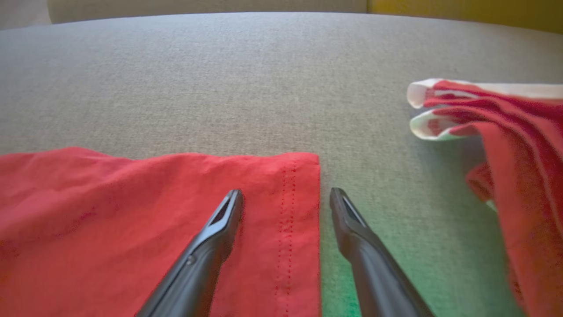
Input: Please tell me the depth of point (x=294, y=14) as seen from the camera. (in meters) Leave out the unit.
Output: 0.203
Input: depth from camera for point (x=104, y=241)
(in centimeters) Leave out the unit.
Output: 9.2
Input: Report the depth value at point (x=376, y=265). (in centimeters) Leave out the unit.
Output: 6.5
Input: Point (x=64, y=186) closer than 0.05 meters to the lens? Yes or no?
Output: no
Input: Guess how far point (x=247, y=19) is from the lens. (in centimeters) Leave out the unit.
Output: 20.0
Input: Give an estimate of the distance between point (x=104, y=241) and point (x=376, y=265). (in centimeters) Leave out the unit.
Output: 10.9
